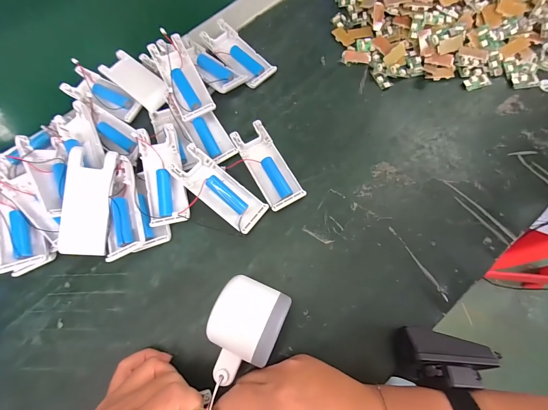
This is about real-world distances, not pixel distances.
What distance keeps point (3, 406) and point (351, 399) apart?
298mm

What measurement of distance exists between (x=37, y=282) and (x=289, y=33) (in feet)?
1.357

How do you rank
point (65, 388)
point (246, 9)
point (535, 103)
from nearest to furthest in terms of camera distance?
point (65, 388), point (535, 103), point (246, 9)

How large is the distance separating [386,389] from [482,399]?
0.068 m

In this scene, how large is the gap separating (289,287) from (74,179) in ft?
0.755

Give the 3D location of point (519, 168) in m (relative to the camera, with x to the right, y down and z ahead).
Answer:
(0.259, -0.039, 0.292)

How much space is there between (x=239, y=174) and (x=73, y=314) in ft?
0.712

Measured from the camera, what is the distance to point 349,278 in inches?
10.64

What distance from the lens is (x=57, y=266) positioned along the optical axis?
0.949 feet

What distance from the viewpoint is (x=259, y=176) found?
0.305 meters

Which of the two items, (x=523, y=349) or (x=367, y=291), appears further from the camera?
(x=523, y=349)

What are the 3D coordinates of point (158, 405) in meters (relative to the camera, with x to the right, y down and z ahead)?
(-0.081, 0.140, 0.193)

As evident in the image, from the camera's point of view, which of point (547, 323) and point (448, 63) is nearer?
point (448, 63)

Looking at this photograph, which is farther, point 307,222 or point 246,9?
point 246,9

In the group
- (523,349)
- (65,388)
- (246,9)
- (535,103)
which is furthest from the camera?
(523,349)

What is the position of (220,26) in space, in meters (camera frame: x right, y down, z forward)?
(-0.069, -0.233, 0.359)

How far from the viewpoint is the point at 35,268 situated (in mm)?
286

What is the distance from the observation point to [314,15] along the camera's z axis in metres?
0.374

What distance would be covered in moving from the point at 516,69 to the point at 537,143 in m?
0.097

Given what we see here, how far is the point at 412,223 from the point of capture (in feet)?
0.922

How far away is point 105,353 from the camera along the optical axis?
26.1cm

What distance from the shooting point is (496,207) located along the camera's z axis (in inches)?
11.04

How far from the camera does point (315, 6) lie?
0.379 meters
